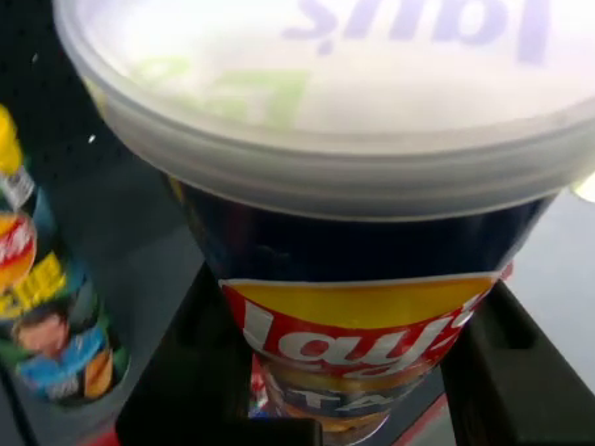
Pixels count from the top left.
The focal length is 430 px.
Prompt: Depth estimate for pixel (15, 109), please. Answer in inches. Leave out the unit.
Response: 16

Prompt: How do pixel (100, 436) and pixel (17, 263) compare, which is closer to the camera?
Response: pixel (17, 263)

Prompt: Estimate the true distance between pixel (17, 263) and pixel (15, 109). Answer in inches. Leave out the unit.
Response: 12

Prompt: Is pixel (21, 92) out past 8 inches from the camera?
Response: yes

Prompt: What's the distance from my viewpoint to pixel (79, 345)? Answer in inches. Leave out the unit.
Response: 9

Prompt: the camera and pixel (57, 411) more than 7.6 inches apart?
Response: yes

